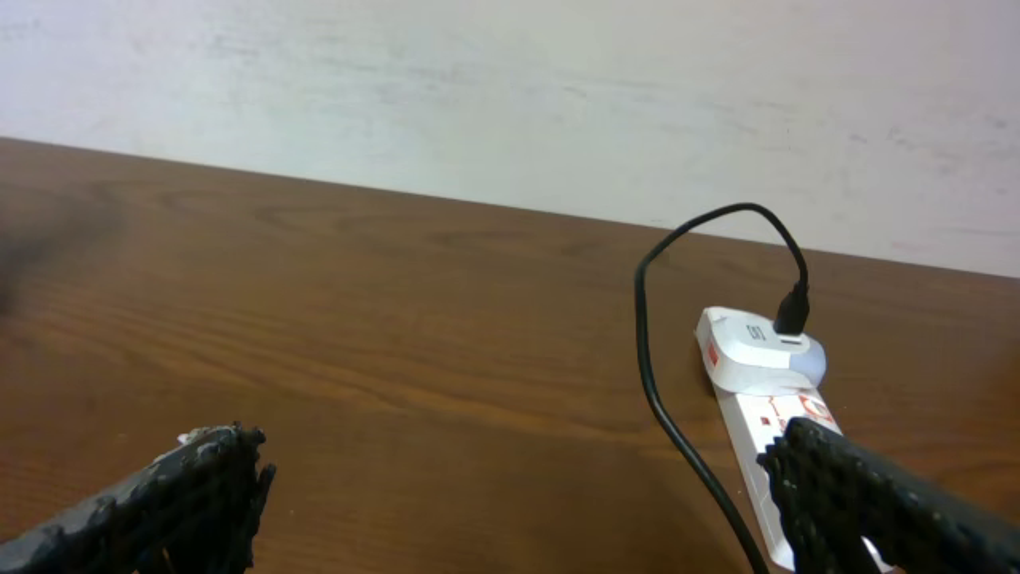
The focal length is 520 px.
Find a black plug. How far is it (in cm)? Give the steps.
Pixel: (794, 308)
Endpoints: (785, 334), (802, 284)
Apparent span = √((802 − 785)² + (334 − 284)²) = 53 px
Physical span ≈ 3.4 cm
Distance = focal length × physical span ÷ apparent span = 520 × 3.4 ÷ 53 = 33.4 cm
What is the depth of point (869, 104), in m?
0.523
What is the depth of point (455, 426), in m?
0.320
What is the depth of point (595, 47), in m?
0.530
